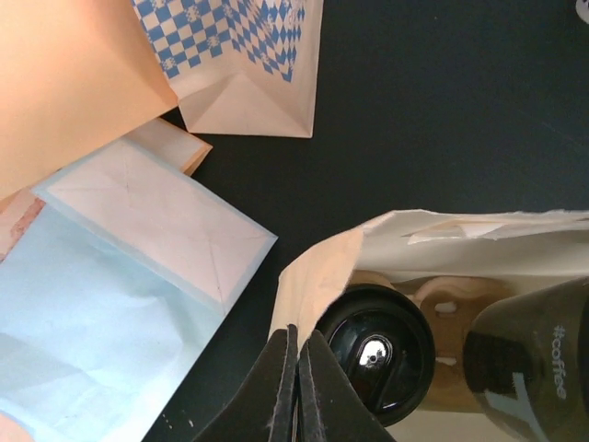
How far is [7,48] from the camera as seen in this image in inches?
10.72

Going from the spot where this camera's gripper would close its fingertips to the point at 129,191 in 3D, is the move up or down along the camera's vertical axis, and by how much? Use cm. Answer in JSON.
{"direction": "up", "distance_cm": 6.4}

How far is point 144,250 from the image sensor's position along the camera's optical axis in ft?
1.07

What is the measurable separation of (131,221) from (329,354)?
309 millimetres

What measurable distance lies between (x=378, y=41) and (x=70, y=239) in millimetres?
423

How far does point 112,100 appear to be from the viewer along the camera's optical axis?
346mm

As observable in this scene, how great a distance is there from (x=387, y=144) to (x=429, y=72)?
112 millimetres

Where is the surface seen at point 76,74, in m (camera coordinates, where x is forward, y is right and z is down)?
(0.313, -0.192, -0.131)

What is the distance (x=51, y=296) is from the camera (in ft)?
1.11

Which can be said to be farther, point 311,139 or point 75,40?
point 311,139

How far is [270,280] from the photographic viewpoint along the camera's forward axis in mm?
382

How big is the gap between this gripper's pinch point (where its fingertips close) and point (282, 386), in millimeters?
30

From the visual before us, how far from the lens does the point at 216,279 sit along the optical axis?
0.34 m

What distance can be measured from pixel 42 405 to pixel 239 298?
187mm

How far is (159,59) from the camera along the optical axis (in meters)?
0.32

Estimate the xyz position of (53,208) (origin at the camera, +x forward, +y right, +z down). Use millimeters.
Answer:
(348, -236, -14)

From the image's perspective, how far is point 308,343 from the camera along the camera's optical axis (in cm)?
8.1

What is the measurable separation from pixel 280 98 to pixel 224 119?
0.08 metres

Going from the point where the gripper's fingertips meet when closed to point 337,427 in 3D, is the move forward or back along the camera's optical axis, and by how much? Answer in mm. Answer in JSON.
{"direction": "back", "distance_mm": 44}

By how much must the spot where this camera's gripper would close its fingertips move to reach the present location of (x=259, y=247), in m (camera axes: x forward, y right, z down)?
(0.279, -0.039, -0.008)

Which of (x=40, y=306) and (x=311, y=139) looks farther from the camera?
(x=311, y=139)

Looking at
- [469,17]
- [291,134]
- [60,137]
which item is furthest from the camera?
[469,17]

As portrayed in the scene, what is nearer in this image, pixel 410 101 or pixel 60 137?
pixel 60 137

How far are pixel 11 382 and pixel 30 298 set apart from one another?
0.07 metres

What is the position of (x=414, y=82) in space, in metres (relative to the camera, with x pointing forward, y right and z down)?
(0.437, 0.144, -0.171)

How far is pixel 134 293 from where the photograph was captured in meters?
0.35

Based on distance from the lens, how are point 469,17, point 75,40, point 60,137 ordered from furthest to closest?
point 469,17 > point 60,137 > point 75,40
